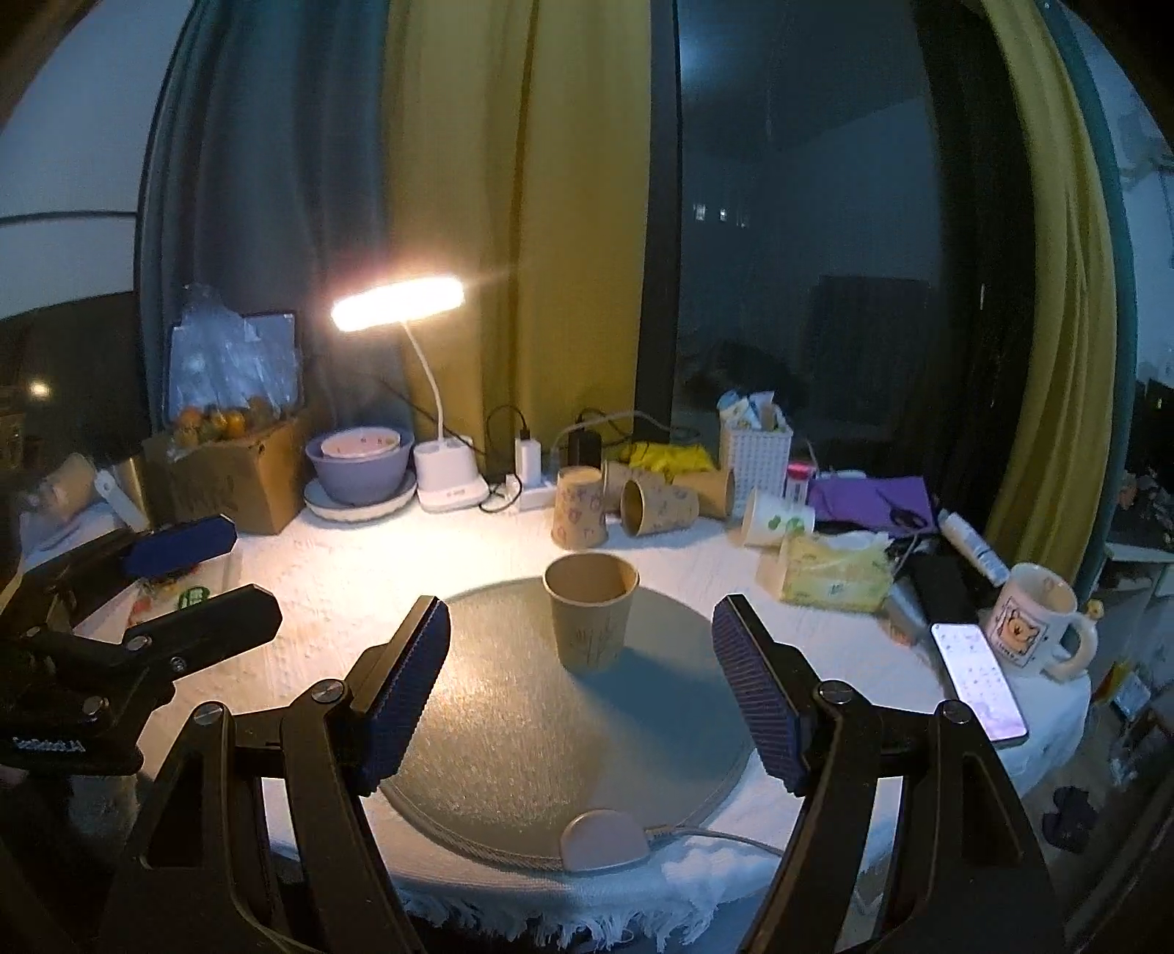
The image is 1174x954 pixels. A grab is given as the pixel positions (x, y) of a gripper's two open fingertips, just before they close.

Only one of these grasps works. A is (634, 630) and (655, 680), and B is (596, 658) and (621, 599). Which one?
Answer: B

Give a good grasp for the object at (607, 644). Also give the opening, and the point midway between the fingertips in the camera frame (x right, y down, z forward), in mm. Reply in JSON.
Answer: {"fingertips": [[533, 627], [649, 624]], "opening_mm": 88, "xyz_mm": [8, 109, 326]}

